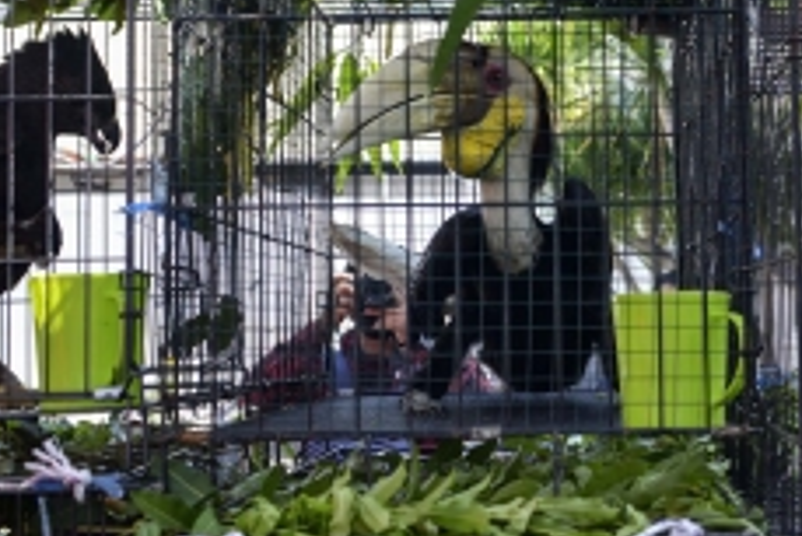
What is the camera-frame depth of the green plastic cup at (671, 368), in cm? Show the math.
Opposite edges: (678, 289), (678, 429)
True span across the line of sight ≈ 23.0 cm
Span in pixels = 429 − 289 = 140 px
Focal length ≈ 1520 px
Distance from the camera = focal length × true span / span in pixels = 1520 × 23.0 / 140 = 249.7 cm
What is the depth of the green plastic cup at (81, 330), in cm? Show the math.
Opposite edges: (85, 272), (85, 402)
True span across the line of sight ≈ 22.4 cm
Span in pixels = 402 − 272 = 130 px
Distance from the camera = focal length × true span / span in pixels = 1520 × 22.4 / 130 = 261.9 cm
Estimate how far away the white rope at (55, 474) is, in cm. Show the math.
Opposite edges: (26, 462), (90, 487)
True span across the line of sight ≈ 11.3 cm
Span in pixels = √((90 − 26)² + (487 − 462)²) = 69 px
Distance from the camera = focal length × true span / span in pixels = 1520 × 11.3 / 69 = 248.9 cm
